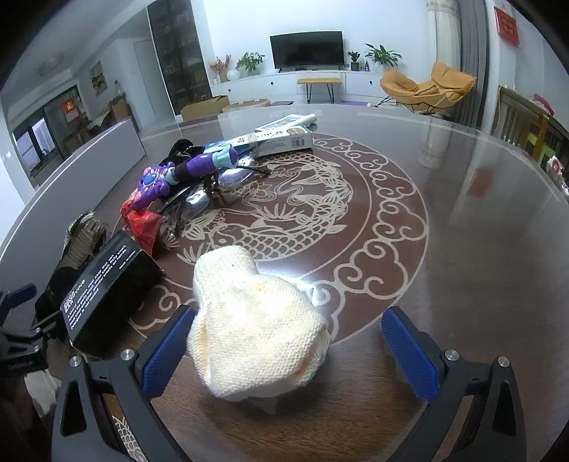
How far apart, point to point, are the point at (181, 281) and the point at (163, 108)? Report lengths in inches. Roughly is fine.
Roughly 170 inches.
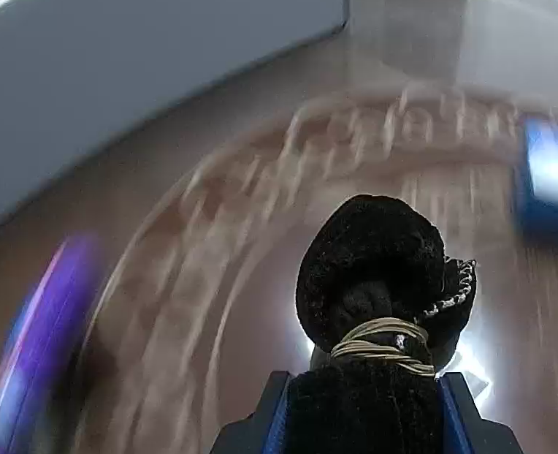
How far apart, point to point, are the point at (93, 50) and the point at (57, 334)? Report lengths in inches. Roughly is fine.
Roughly 6 inches.
